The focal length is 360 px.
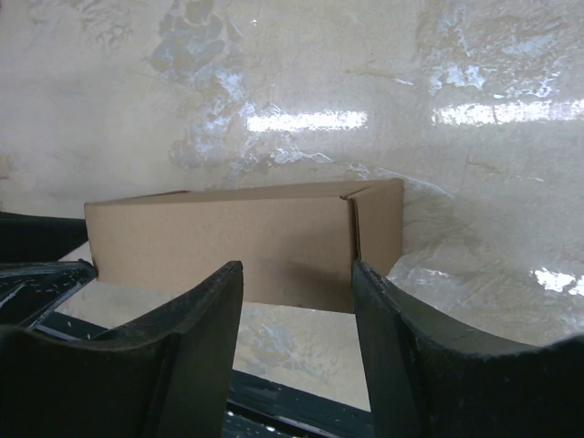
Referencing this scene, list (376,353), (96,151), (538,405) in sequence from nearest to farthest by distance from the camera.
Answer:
(538,405), (376,353), (96,151)

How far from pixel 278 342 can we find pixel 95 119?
0.921ft

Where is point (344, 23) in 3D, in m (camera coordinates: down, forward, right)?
(-0.129, 0.229, 0.029)

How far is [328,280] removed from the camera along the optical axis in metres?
0.150

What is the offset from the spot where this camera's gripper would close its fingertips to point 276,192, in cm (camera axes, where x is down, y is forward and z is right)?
(-3.5, 4.4, -1.1)

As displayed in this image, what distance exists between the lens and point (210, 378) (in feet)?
0.319

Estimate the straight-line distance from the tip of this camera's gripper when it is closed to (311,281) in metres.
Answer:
0.011

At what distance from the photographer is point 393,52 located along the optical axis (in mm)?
217

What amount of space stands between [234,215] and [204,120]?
154mm

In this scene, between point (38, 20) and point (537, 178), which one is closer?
point (537, 178)

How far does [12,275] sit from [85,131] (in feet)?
0.685

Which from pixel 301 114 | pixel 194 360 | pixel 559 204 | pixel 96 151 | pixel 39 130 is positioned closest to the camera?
pixel 194 360

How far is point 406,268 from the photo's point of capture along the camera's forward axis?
23.1 centimetres

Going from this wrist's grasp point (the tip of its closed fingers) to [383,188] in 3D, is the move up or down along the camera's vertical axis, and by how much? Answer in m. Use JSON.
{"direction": "up", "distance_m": 0.036}

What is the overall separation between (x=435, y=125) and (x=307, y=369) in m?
0.197

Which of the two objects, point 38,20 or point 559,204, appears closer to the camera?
point 559,204

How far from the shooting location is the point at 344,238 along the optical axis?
0.143m

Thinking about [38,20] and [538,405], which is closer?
[538,405]

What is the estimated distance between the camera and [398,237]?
217 mm

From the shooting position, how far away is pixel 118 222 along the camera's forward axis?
0.686 feet

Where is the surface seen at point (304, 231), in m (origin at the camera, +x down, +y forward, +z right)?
(0.003, 0.151, 0.002)

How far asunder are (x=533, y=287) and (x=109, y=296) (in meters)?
0.383

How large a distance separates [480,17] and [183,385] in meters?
0.226

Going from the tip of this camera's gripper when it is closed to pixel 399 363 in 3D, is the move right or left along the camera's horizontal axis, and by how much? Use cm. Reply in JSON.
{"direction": "right", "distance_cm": 2.4}

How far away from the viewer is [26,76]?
15.64 inches

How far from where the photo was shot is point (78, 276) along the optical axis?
0.734ft

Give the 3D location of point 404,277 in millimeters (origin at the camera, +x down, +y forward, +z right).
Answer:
(35, 233, 68)
